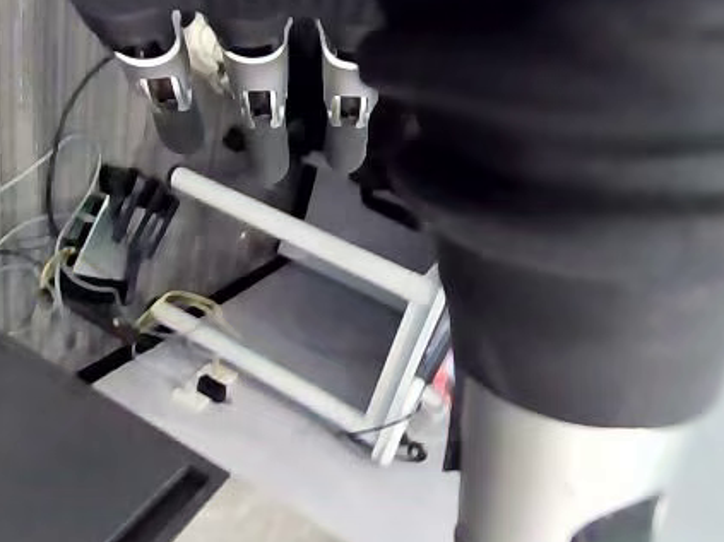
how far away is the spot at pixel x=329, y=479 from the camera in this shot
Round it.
115 cm

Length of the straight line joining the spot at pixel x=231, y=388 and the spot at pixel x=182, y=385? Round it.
12 cm

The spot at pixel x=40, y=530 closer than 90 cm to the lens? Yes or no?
Yes

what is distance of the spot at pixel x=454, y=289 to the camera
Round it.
7 cm

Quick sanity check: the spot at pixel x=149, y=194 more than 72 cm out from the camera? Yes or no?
Yes

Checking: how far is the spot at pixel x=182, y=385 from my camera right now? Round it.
123 cm

